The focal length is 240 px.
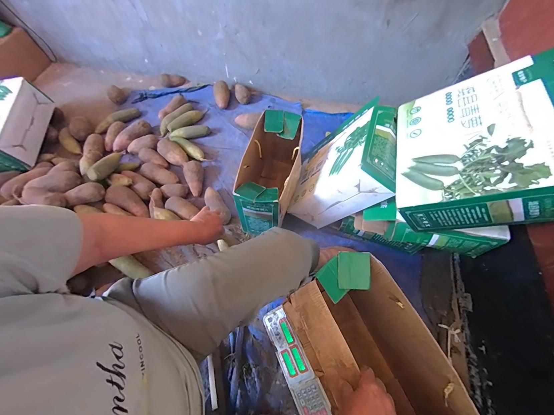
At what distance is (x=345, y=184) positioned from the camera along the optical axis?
63.9 centimetres

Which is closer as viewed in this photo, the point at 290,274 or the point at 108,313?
the point at 108,313

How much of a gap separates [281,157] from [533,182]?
0.778 meters

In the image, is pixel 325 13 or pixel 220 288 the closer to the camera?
pixel 220 288

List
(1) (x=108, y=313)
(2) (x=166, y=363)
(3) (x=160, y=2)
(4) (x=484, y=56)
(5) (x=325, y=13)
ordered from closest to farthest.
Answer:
(1) (x=108, y=313)
(2) (x=166, y=363)
(4) (x=484, y=56)
(5) (x=325, y=13)
(3) (x=160, y=2)

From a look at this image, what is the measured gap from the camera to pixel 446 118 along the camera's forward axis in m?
0.555

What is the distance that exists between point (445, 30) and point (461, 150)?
683mm

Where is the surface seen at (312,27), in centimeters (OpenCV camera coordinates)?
(14.3, -73.1, 96.9)

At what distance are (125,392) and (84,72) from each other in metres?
1.584

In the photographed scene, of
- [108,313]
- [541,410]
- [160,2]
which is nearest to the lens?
[108,313]

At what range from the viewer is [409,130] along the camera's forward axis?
0.614m

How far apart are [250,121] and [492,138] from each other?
0.860 meters

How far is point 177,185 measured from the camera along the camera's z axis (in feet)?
3.035

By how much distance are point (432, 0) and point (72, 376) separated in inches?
49.20

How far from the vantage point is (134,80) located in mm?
1273

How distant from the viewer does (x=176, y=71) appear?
124.7 centimetres

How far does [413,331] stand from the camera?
0.453 meters

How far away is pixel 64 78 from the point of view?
3.969 ft

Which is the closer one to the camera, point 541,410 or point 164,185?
point 541,410

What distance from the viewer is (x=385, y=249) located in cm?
83.8

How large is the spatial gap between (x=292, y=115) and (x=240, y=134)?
0.376 meters

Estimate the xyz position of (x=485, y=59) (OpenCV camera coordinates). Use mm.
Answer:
(703, -501, 807)

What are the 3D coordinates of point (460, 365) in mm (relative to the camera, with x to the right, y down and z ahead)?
(518, 446, 674)
